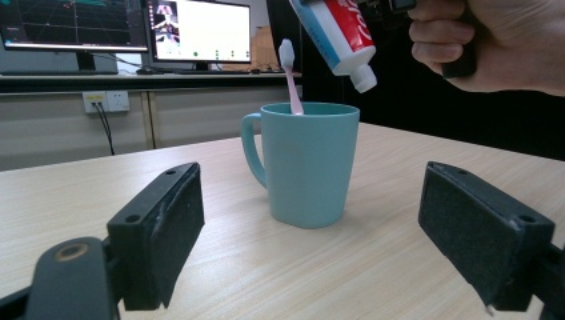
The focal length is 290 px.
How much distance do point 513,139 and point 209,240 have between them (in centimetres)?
114.2

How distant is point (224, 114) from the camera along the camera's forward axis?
1.628 meters

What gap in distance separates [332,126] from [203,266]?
0.458 ft

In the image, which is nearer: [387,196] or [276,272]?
[276,272]

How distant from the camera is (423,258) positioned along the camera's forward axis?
0.217 meters

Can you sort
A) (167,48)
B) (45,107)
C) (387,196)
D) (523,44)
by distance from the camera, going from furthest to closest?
(167,48) → (45,107) → (387,196) → (523,44)

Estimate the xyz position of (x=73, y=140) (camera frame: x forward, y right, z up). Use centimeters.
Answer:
(121.1, -88.2, 8.3)

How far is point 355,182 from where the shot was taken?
35.9cm

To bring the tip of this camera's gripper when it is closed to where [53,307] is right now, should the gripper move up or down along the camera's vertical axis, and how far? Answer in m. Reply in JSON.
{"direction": "down", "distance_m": 0.016}

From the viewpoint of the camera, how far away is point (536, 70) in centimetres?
19.1

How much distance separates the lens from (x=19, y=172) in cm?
37.8

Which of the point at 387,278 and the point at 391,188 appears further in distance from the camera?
the point at 391,188

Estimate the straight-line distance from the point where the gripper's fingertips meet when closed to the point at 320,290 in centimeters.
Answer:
10.5

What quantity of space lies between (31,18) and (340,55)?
67.47 inches

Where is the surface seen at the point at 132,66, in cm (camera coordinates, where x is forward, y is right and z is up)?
(164.8, -86.1, 54.1)

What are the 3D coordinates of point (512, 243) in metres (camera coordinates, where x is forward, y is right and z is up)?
(0.060, 0.048, -0.017)

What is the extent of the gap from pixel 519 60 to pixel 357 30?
111 mm

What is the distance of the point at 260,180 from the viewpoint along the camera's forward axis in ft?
0.981

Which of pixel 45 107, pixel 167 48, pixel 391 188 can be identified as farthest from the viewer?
pixel 167 48

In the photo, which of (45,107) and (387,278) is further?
(45,107)

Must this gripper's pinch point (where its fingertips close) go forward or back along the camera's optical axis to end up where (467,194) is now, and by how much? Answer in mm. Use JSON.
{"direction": "back", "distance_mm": 39}

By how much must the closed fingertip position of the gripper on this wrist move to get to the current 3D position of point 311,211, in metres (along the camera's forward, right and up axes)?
(0.134, 0.015, -0.036)

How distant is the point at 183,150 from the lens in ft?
1.611

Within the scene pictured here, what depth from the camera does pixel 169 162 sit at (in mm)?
430

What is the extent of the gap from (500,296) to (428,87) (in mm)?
1329

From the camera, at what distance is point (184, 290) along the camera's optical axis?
18.4 cm

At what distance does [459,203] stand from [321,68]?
4.809 feet
